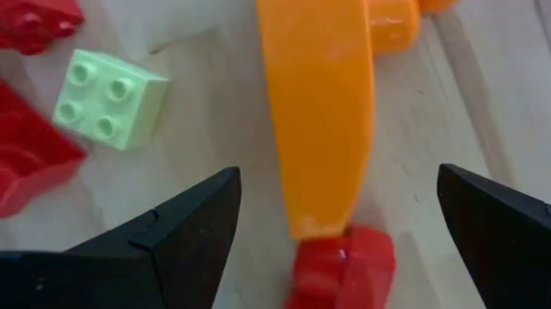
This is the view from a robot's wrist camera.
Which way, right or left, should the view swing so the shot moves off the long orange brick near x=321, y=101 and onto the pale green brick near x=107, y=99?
left
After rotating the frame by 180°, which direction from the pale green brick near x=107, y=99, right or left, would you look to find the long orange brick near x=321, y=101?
left
